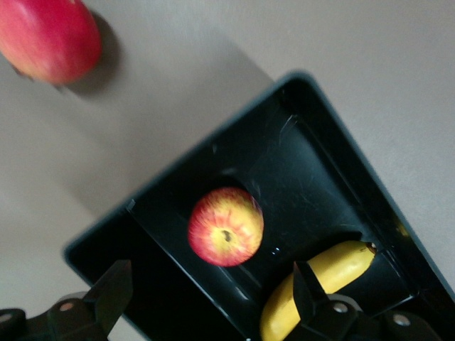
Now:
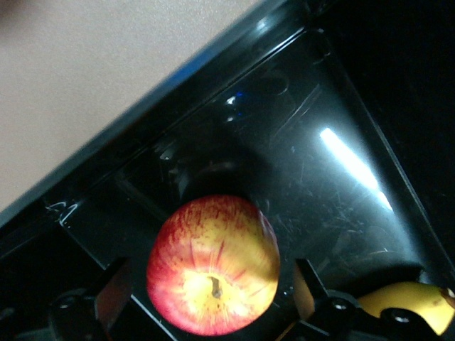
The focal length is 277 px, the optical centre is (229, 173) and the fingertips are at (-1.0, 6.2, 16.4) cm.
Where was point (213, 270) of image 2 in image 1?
[226, 226]
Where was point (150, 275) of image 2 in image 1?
[190, 230]
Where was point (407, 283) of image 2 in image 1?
[349, 241]
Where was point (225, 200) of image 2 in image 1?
[231, 189]
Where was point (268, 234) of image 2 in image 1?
[256, 208]
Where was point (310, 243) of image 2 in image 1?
[285, 217]
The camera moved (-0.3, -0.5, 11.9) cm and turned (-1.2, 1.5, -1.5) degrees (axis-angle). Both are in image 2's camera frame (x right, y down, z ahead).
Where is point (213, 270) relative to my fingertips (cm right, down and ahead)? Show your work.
In image 1: (226, 226)
Lens distortion: small
With the camera's turn undone = (226, 226) rotated by (1.2, -1.5, 1.5) degrees = (217, 220)
Disparity in y = 220 − 270 = -50 px
Pixels from centre = 220 − 173 = 47 px
Depth = (focal length × move down − pixels from centre × move ahead) ÷ disparity = (277 × (-0.5) − 47 × 11.9) ÷ (-50) = (-138.5 − 559.3) ÷ (-50) = -697.8 ÷ (-50) = 14.0 cm
Right of the camera = (x − centre x) × depth ÷ focal length = (213 − 229) × 14.0 ÷ 277 = -0.8 cm
Down from the camera = (y − centre y) × depth ÷ focal length = (270 − 173) × 14.0 ÷ 277 = 4.9 cm
From the fingertips = (right, down, depth) − fingertips = (-0.8, 4.9, 14.0) − (-1.0, 6.2, 16.4) = (0.2, -1.3, -2.4) cm
Between the fingers? maybe
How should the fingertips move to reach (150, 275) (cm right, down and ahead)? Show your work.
In image 1: (190, 230)
Lens distortion: small
With the camera's turn undone = (190, 230) rotated by (1.2, -1.5, 1.5) degrees = (181, 223)
Disparity in y = 223 − 275 = -52 px
Pixels from centre = 223 − 173 = 50 px
Depth = (focal length × move down − pixels from centre × move ahead) ÷ disparity = (277 × (-0.5) − 50 × 11.9) ÷ (-52) = (-138.5 − 595) ÷ (-52) = -733.5 ÷ (-52) = 14.1 cm
Right of the camera = (x − centre x) × depth ÷ focal length = (150 − 229) × 14.1 ÷ 277 = -4.0 cm
Down from the camera = (y − centre y) × depth ÷ focal length = (275 − 173) × 14.1 ÷ 277 = 5.2 cm
From the fingertips = (right, down, depth) − fingertips = (-4.0, 5.2, 14.1) − (-1.0, 6.2, 16.4) = (-3.0, -1.0, -2.3) cm
Between the fingers? maybe
